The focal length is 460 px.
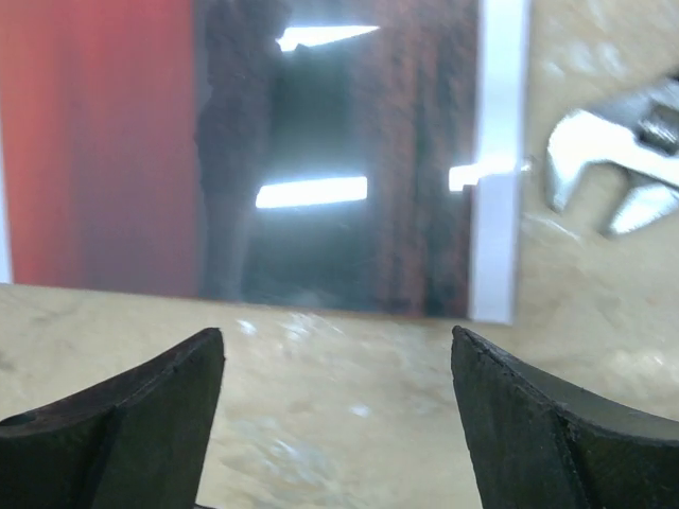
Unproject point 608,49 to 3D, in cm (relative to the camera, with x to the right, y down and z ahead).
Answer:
(10.2, -7.8, 17.3)

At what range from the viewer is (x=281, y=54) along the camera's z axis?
8.28 inches

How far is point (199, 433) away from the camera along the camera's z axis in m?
0.119

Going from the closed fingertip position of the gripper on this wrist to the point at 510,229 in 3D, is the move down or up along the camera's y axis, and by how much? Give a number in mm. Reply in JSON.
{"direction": "up", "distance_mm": 38}

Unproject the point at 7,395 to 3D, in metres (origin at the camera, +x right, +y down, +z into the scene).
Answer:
(-0.216, 0.091, 0.296)

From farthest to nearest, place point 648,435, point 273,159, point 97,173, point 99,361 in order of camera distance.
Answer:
point 99,361 → point 97,173 → point 273,159 → point 648,435

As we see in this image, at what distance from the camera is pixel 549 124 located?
0.599ft

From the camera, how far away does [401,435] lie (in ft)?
0.715

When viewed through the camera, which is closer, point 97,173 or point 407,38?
point 407,38

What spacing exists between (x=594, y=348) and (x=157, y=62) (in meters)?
0.241

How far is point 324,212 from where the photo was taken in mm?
213

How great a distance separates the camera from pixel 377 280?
20.9 cm

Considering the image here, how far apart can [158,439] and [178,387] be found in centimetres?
1.4

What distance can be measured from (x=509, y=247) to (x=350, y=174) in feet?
0.248

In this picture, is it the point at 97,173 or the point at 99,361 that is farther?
the point at 99,361

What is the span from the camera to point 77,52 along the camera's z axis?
242 millimetres

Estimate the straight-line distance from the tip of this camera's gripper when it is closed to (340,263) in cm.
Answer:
7.0

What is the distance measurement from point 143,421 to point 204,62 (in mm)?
187

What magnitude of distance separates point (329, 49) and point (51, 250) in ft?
0.636

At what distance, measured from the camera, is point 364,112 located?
20.3 centimetres

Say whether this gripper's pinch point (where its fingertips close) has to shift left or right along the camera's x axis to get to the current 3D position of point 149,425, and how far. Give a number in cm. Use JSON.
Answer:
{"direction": "left", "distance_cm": 3.5}

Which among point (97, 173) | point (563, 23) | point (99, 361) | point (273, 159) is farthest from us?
point (99, 361)

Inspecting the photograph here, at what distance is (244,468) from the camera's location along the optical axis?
24.7 cm

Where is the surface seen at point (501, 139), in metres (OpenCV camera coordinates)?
(0.066, -0.047, 0.187)

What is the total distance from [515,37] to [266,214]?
130 mm

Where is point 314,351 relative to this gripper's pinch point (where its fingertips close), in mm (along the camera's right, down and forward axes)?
(-11, 20, 78)

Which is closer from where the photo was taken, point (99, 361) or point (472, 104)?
point (472, 104)
